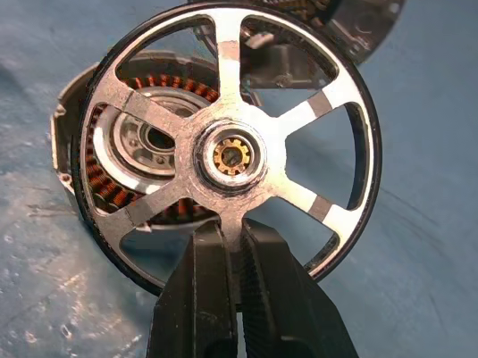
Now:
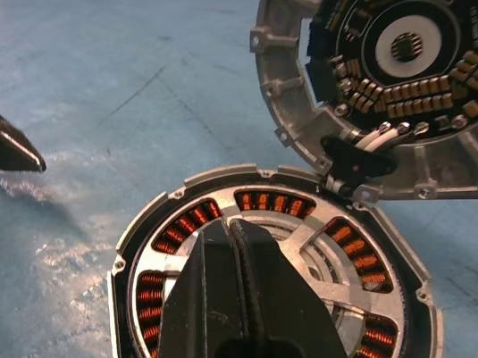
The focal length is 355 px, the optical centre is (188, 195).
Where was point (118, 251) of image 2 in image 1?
[60, 100]
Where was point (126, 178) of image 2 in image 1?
[67, 56]
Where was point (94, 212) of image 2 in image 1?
[37, 81]
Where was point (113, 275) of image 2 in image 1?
[55, 117]
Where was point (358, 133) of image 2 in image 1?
[248, 34]
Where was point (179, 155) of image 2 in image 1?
hidden
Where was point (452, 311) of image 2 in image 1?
[295, 175]
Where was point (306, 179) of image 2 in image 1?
[210, 69]
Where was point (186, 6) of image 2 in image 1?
out of view
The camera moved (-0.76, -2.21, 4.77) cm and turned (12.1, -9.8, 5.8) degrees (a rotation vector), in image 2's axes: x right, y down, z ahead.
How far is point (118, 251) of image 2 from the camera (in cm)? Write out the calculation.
Match in image 1: (60, 100)
Lens distortion: small
Corrected for the turn = (60, 100) rotated by (-12.1, 9.8, -5.8) degrees = (123, 189)
Parallax in y = 189 − 251 = -62 px
Pixels from centre = 189 − 195 = -6 px
Depth = (focal length × move down − pixels from centre × move ahead) / parallax = (355 × (-2.21) − (-6) × 4.77) / (-62) = (-784.55 − (-28.62)) / (-62) = -755.93 / (-62) = 12.2 cm
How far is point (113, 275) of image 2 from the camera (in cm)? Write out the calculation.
Match in image 1: (55, 117)
Lens distortion: small
Corrected for the turn = (55, 117) rotated by (-12.1, 9.8, -5.8) degrees = (120, 205)
Parallax in y = 205 − 275 = -70 px
Pixels from centre = 205 − 195 = 10 px
Depth = (focal length × move down − pixels from centre × move ahead) / parallax = (355 × (-2.21) − 10 × 4.77) / (-70) = (-784.55 − 47.7) / (-70) = -832.25 / (-70) = 11.9 cm
